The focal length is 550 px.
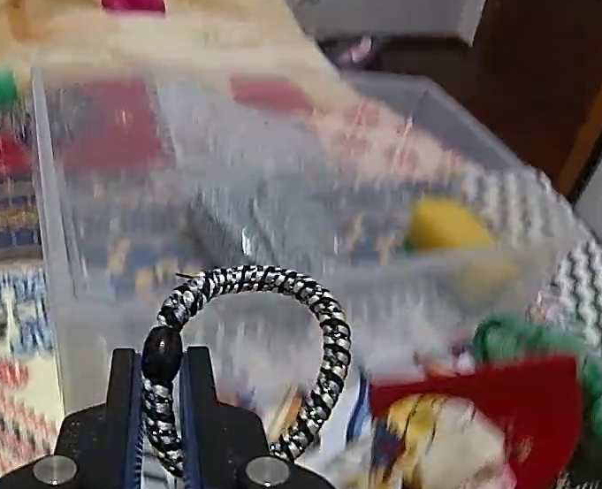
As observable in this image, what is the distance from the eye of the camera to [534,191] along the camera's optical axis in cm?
27.3

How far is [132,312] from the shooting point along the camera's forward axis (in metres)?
0.15

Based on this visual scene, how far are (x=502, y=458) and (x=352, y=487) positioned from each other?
5.2cm

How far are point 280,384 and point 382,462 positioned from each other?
0.07m

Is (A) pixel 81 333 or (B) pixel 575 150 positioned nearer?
(A) pixel 81 333

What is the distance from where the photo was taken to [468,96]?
208.8 cm

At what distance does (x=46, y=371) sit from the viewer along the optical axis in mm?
201

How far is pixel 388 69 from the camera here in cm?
193.2

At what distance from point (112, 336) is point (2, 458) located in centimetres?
7.6

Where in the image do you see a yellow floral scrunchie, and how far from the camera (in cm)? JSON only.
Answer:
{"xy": [438, 454], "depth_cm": 16.4}

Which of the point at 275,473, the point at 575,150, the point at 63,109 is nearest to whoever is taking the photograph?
the point at 275,473

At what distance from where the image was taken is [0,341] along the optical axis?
0.20m

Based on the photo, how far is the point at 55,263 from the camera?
147 millimetres

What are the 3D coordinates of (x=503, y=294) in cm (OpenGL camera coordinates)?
(10.2, -2.5, -25.8)

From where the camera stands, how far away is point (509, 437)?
170mm

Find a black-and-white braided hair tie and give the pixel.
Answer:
(257, 303)

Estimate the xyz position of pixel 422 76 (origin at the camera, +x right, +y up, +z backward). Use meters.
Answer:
(0.483, 0.622, -1.974)

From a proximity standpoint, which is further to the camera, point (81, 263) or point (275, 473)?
point (81, 263)

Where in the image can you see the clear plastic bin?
(253,188)

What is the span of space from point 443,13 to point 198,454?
2388mm
